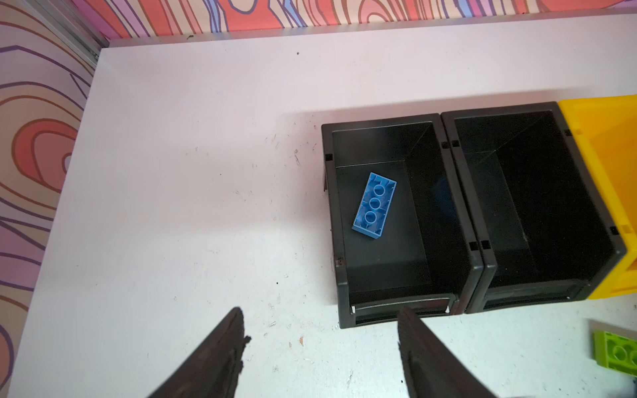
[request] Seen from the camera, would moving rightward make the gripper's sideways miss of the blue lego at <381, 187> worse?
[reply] no
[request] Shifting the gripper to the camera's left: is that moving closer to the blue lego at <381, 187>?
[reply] no
